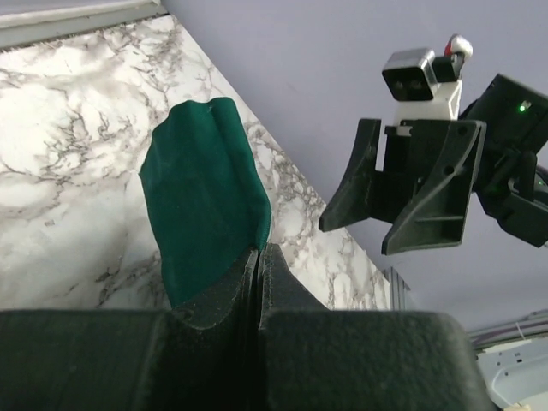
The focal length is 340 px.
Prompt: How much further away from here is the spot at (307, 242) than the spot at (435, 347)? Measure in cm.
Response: 54.6

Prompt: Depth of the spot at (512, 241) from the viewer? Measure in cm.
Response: 70.3

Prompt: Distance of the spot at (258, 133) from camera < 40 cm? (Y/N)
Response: N

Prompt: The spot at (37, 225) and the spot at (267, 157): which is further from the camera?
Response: spot at (267, 157)

